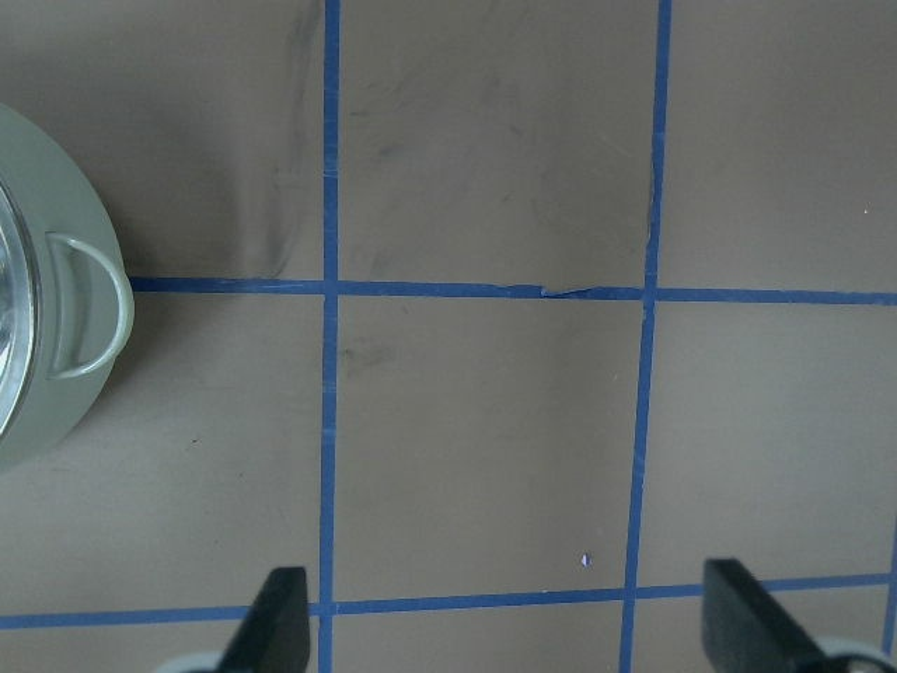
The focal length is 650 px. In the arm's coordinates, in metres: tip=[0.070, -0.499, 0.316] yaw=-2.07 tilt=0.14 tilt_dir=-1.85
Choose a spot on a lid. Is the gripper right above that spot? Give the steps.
Lid: at (17, 265)
Spot straight below the gripper: (411, 391)
Error right in the picture: about -0.191 m
Error up in the picture: about 0.086 m
Picture right, in the arm's axes = (cos(yaw), sin(yaw)) = (cos(-2.07), sin(-2.07)) = (-0.479, -0.878)
Picture up, in the arm's axes = (-sin(yaw), cos(yaw)) = (0.878, -0.479)
Move = error right * picture right + error up * picture up = -0.191 * (-0.479, -0.878) + 0.086 * (0.878, -0.479) = (0.167, 0.127) m
New position = tip + move = (0.070, -0.499) + (0.167, 0.127) = (0.237, -0.372) m
Distance to move = sqrt(0.167^2 + 0.127^2) = 0.210 m
Lined up (within 0.02 m)? 0.210 >= 0.02, so no
